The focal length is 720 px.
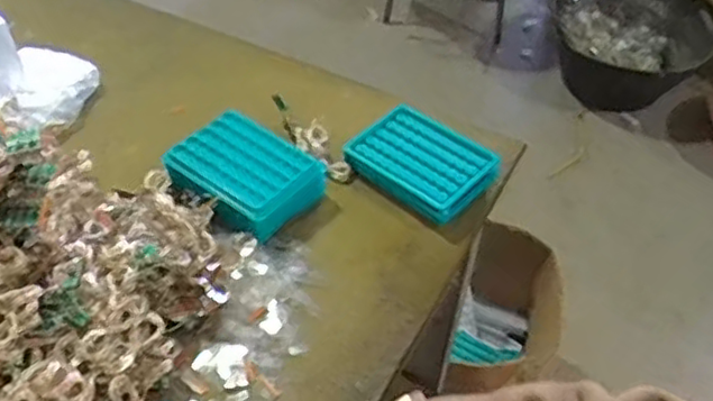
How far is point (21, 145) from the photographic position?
56.8 centimetres

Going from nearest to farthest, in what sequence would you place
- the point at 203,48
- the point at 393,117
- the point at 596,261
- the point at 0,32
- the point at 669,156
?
the point at 0,32 < the point at 393,117 < the point at 203,48 < the point at 596,261 < the point at 669,156

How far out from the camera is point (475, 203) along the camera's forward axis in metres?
0.698

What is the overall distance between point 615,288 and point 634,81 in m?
0.567

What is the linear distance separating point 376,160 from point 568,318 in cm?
111.5

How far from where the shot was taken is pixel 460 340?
124.5 centimetres

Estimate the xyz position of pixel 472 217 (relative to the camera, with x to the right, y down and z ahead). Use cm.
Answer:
(11.3, 1.7, 69.7)

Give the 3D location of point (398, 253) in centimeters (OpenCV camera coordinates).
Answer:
(3.8, 4.9, 65.6)

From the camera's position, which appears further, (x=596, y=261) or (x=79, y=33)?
(x=596, y=261)

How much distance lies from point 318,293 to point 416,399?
0.235 meters

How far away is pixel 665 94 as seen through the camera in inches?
72.89

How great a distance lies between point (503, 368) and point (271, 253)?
1.709 ft

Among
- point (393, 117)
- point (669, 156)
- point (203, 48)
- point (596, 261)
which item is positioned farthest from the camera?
point (669, 156)

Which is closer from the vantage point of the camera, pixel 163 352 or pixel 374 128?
pixel 163 352

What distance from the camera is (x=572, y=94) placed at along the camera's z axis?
77.08 inches

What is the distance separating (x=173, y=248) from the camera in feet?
1.934

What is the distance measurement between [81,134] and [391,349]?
1.391ft

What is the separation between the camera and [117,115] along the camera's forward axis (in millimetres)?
791

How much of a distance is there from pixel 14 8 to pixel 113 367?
589mm

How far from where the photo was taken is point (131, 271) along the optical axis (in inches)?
21.42

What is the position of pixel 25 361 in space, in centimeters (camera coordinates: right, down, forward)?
(-23.7, 11.5, 51.1)

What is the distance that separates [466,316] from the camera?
128.8 cm
